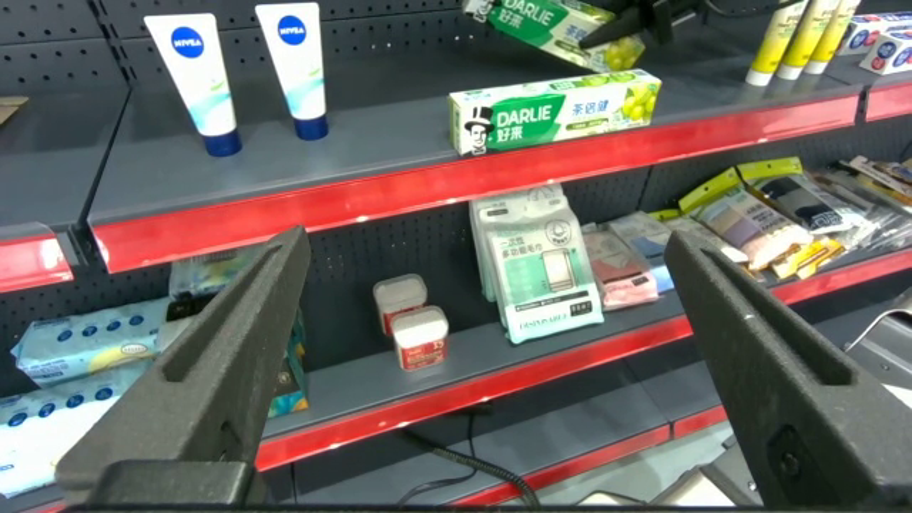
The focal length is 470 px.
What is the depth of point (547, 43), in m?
0.576
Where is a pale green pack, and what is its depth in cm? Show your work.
Pixel: (535, 264)
Edges: (524, 206), (556, 331)
Apparent size = sqrt((556 - 524)^2 + (331 - 206)^2) = 129 px
Real size ≈ 22.7 cm
Distance from the camera = focal length * real size / apparent size = 470 * 22.7 / 129 = 82.7 cm
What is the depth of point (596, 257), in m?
0.909
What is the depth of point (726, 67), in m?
0.650
